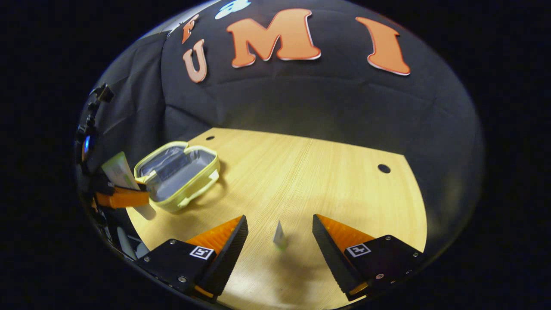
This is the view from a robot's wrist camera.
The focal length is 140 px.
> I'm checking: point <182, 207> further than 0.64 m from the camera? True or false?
false
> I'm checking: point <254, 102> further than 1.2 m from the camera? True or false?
false
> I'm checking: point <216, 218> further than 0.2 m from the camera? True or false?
true
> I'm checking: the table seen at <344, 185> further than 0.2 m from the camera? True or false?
true
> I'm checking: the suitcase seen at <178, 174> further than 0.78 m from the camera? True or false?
false
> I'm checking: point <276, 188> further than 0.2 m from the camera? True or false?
true
